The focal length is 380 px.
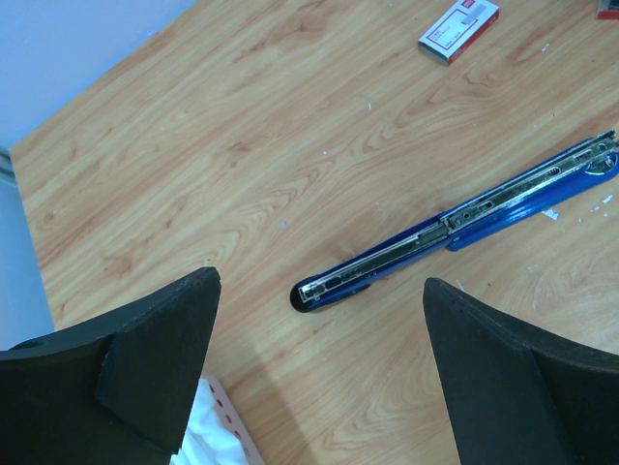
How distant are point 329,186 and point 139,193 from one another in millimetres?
229

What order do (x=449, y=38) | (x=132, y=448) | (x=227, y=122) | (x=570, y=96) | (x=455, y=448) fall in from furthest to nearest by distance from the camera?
(x=227, y=122)
(x=449, y=38)
(x=570, y=96)
(x=455, y=448)
(x=132, y=448)

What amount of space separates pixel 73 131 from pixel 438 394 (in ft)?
1.77

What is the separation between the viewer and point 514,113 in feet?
1.10

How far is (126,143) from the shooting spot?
18.39 inches

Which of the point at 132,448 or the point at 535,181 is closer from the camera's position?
the point at 132,448

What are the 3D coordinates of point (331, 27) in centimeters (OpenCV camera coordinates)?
(1.8, -23.4, 42.1)

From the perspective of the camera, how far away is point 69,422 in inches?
2.59

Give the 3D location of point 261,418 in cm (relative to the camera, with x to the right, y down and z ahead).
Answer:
(-4.7, 16.0, 32.9)

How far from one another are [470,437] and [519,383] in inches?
1.42

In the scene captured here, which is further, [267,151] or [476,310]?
[267,151]

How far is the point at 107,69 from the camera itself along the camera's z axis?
517 mm

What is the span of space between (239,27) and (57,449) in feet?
1.63

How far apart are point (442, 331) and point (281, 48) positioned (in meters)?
0.40

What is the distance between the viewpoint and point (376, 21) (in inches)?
15.96

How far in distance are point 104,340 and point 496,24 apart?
0.43 meters

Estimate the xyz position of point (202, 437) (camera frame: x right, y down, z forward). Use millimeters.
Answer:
(-73, 129, 241)

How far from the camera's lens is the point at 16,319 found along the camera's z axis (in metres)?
0.43

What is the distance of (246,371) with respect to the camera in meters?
0.34

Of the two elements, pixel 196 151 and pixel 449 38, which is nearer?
pixel 449 38

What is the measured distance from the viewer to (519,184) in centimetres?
29.7

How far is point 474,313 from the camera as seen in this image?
102 millimetres

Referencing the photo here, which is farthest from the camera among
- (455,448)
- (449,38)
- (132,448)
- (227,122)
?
(227,122)
